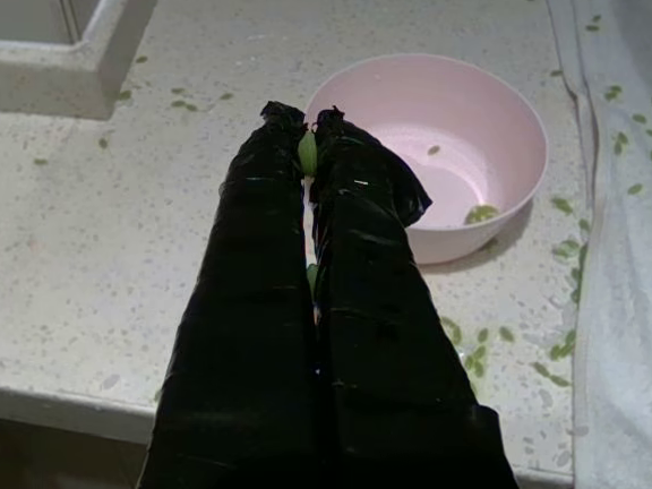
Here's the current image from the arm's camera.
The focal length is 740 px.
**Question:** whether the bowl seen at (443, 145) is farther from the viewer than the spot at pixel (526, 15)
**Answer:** Nope

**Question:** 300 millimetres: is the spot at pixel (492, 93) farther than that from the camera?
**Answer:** Yep

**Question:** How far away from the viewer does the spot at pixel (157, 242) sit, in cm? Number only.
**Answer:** 38.3

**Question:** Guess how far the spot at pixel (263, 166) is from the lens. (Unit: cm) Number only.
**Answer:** 12.6

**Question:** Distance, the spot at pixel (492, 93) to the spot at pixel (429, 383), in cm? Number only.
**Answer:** 34.7

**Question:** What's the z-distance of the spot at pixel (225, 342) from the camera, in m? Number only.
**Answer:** 0.089

